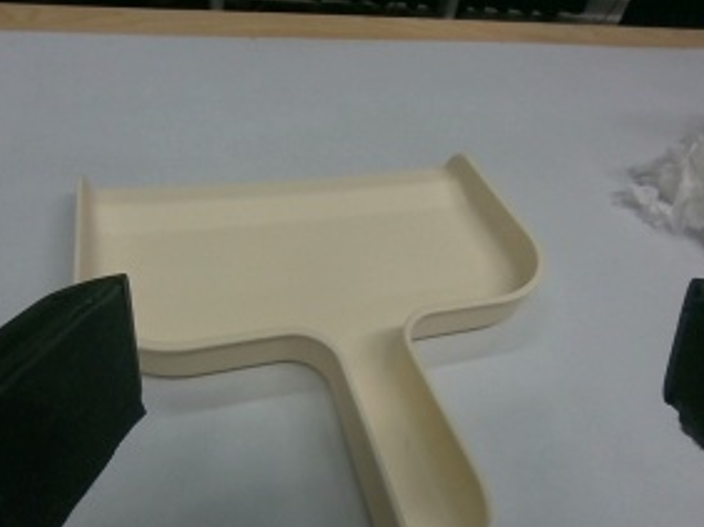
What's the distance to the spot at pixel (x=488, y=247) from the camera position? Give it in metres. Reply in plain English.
From the lens, the spot at pixel (x=488, y=247) is about 0.243 m away.
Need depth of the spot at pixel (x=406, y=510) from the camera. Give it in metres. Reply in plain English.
The z-distance from the camera to the spot at pixel (x=406, y=510) is 0.154 m.
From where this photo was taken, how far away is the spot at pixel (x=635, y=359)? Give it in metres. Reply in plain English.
In camera coordinates, the spot at pixel (x=635, y=359) has a depth of 0.211 m.
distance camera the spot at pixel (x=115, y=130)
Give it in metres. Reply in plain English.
As far as I can tell, the spot at pixel (x=115, y=130) is 0.269 m from the camera.
